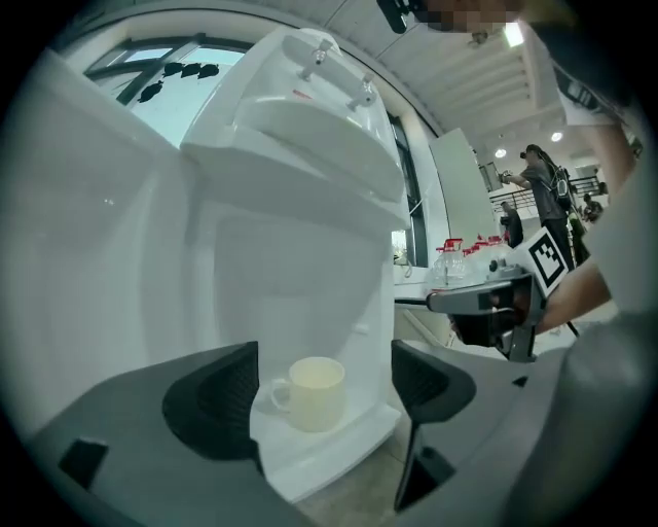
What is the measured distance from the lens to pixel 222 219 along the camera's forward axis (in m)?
0.113

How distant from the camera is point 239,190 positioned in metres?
0.113

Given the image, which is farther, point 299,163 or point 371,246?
point 371,246

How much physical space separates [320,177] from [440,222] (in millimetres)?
1696

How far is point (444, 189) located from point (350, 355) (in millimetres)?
1801

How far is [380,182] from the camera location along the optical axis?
15.4 cm

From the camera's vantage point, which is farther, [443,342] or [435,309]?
[443,342]

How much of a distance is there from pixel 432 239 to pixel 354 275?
1.550m

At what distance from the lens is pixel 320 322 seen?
0.298 meters

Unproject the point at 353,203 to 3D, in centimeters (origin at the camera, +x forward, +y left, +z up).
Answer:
(15.7, -2.7, 6.6)

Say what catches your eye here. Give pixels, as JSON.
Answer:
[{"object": "cream cup", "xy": [312, 390]}]

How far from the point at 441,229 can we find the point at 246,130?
1.734m

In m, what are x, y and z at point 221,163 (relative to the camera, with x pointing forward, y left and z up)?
(0.084, 0.074, 0.071)

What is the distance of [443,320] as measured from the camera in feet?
1.256

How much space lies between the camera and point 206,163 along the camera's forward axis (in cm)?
7.9

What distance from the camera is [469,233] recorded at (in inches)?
43.67

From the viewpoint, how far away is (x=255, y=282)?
26.7 centimetres

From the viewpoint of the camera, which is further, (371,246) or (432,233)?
(432,233)
